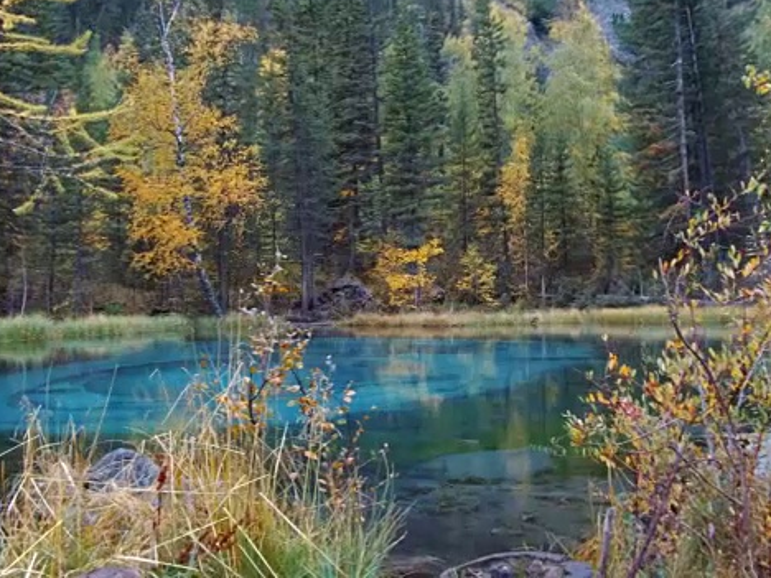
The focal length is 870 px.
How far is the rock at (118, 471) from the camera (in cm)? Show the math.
Edge pixels: (87, 472), (159, 470)
Physical span: about 38.2 cm
Apparent span = sqrt((159 - 87)^2 + (472 - 470)^2) = 72 px
Distance = focal length * physical span / apparent span = 870 * 38.2 / 72 = 461.6 cm
